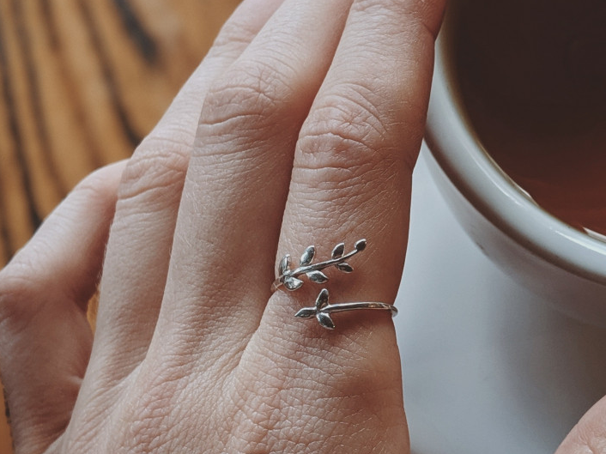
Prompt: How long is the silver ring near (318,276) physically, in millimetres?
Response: About 18 millimetres.

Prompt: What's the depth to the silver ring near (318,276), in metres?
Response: About 0.213 metres.

